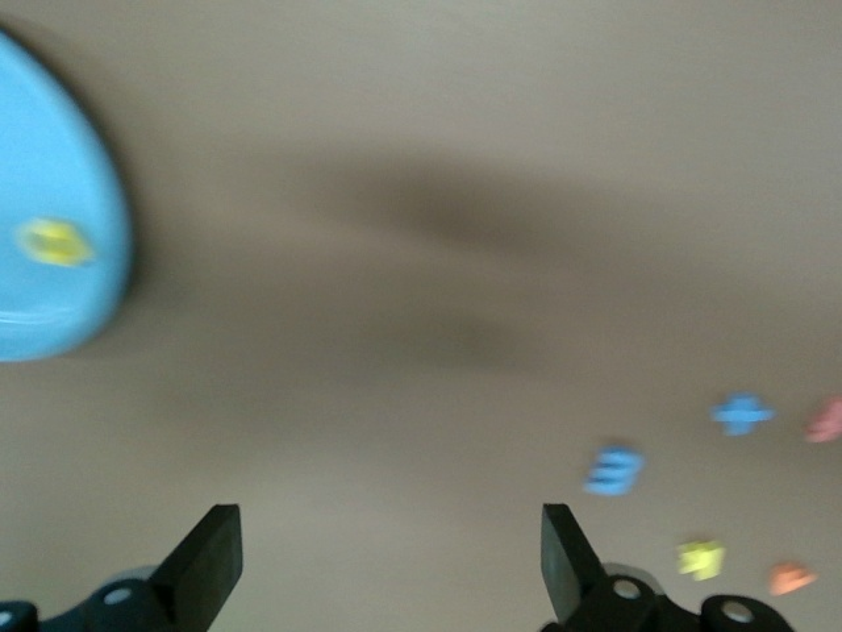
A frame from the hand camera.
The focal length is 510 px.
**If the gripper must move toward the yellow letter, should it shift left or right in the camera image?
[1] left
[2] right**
1

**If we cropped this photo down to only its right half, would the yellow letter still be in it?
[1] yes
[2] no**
2

